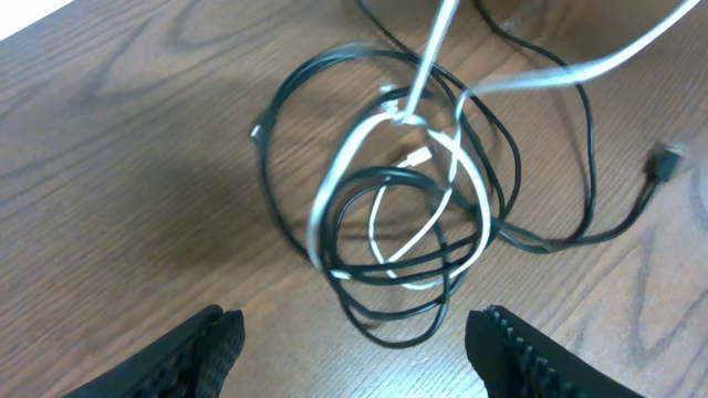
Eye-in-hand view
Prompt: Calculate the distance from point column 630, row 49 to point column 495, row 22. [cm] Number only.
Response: 14.2

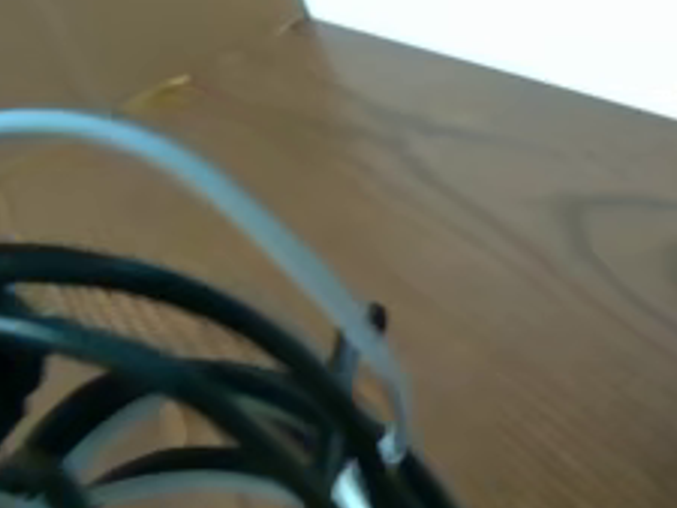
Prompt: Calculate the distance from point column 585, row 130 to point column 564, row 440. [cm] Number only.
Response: 27.3

